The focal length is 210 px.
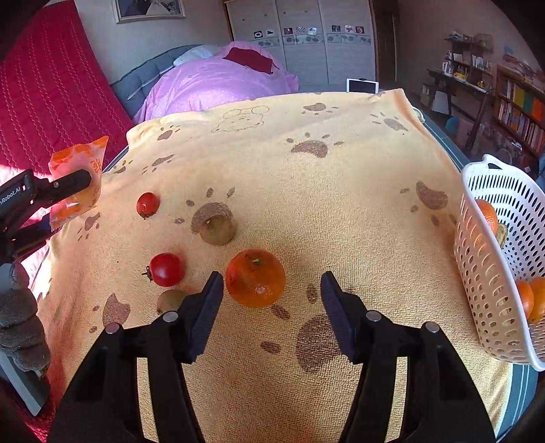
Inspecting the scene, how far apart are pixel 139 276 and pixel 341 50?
3.825 meters

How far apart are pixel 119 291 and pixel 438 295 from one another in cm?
28.5

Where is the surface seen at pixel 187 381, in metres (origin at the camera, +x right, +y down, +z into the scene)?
(-0.057, 0.110, 0.107)

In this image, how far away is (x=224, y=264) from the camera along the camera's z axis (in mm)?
169

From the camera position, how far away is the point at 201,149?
295 mm

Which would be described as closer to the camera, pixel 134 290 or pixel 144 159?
pixel 134 290

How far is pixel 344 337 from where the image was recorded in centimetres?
7.3

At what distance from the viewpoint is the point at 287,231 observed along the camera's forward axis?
0.589 feet

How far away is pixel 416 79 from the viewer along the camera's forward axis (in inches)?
98.98

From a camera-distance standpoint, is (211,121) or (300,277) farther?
(211,121)

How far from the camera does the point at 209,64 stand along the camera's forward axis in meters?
1.042

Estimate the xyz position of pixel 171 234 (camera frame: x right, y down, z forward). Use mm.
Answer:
(-102, 11, 201)

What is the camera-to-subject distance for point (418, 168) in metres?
0.202

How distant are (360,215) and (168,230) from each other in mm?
193

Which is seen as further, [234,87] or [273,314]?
[234,87]

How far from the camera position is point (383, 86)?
3260mm

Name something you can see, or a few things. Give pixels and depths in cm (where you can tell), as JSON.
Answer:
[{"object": "towel", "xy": [340, 187], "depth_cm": 19.9}, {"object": "white perforated basket", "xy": [491, 272]}, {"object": "tablet", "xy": [361, 85], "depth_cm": 104.6}, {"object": "pink quilt", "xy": [218, 81], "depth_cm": 87.9}, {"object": "bare orange", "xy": [255, 278], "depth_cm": 12.4}]

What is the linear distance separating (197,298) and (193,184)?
186 mm
